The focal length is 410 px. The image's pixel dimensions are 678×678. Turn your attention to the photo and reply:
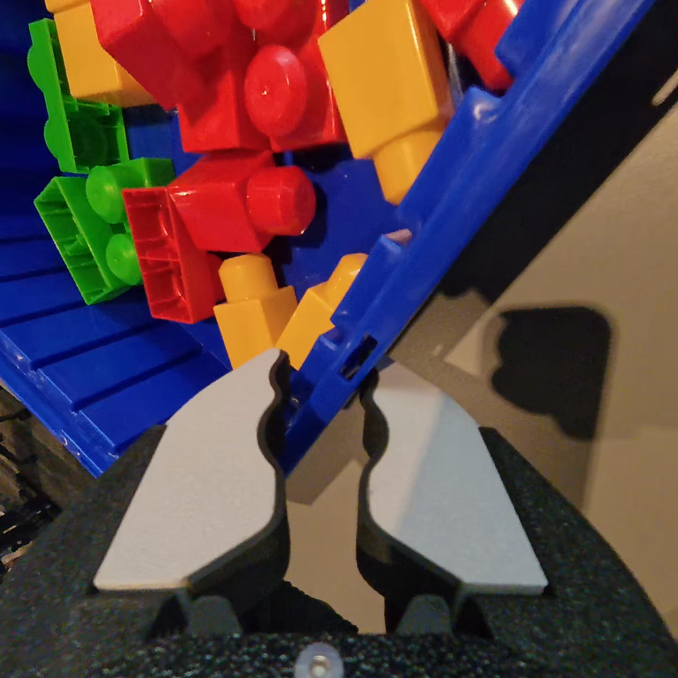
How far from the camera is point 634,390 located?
0.17 meters

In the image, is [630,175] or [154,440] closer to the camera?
[154,440]

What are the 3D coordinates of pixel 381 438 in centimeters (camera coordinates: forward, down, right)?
(9.4, 2.4, 1.0)

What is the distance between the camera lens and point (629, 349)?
0.537 ft

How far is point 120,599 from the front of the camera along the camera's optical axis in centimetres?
5.4

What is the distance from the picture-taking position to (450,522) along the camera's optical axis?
0.224 feet

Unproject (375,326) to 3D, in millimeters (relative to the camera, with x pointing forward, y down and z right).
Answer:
(106, -2, 9)

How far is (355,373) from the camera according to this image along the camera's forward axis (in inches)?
4.55

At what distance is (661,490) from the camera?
0.559 feet

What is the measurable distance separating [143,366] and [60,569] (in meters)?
0.19

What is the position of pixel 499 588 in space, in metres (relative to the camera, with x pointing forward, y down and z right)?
(0.058, 0.038, 0.024)

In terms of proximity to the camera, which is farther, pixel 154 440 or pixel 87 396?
pixel 87 396

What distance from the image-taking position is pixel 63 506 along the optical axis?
2.49 meters

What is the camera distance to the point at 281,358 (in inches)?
4.69

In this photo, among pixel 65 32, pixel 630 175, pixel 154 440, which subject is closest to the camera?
pixel 154 440

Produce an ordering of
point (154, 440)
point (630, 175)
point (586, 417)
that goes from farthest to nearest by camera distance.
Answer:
point (586, 417) > point (630, 175) > point (154, 440)

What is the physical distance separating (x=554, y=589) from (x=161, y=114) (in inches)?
10.23

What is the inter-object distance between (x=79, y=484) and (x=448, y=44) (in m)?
2.78

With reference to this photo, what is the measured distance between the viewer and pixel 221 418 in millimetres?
92

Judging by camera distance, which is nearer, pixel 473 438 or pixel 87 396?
pixel 473 438

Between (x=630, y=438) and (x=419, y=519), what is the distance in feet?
0.48

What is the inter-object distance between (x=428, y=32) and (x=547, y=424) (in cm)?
15.4

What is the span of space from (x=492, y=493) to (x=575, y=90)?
7.2 centimetres
